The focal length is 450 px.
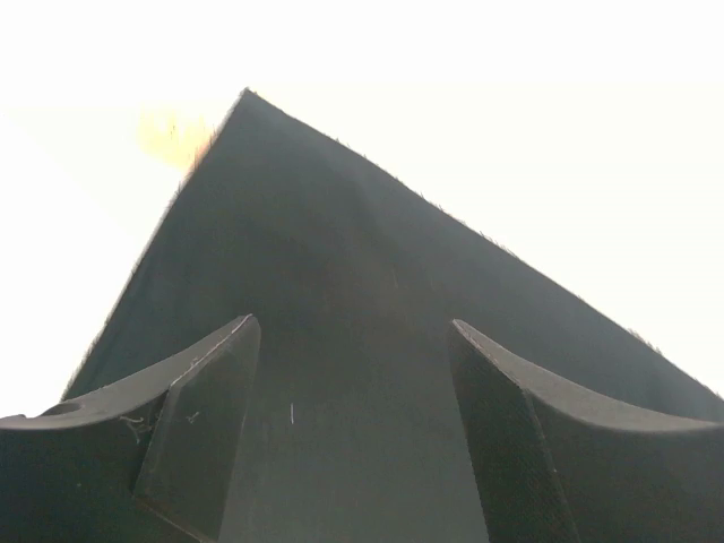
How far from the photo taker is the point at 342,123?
0.21m

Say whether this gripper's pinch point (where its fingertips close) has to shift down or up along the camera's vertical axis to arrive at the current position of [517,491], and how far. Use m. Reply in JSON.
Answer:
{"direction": "down", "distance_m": 0.025}

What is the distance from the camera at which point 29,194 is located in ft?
0.60

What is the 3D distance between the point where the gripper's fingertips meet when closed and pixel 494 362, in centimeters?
5.8

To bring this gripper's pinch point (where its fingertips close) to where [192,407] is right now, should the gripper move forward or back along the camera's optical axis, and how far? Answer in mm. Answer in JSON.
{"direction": "back", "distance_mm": 55}

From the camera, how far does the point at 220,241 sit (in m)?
0.20

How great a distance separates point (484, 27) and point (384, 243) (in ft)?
0.38

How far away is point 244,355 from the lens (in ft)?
0.45

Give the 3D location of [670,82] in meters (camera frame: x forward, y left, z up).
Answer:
(0.246, -0.178, 0.109)

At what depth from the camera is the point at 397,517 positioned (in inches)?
10.38

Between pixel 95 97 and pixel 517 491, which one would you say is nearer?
pixel 517 491

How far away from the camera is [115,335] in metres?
0.20

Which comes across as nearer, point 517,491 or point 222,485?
point 517,491

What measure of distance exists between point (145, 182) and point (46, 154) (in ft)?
0.13

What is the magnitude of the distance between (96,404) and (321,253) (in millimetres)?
147

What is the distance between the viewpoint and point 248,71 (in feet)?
0.63

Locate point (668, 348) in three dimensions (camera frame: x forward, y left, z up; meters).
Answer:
(0.288, -0.207, -0.048)

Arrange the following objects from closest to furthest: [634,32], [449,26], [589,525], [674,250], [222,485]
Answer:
[589,525] < [222,485] < [449,26] < [634,32] < [674,250]

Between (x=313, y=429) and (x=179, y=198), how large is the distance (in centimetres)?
13.6

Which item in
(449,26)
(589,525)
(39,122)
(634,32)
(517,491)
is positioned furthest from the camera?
(634,32)

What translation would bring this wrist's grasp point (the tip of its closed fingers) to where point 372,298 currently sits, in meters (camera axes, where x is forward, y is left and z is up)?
(0.080, -0.011, 0.006)

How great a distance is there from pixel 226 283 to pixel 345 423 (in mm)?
100

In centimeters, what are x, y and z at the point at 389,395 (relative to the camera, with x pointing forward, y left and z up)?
(24.4, -2.0, -6.6)

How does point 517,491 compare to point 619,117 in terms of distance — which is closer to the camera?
point 517,491

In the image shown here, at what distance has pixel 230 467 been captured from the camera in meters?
0.12

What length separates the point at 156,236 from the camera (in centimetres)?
19.8

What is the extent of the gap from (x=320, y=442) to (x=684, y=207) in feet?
0.85
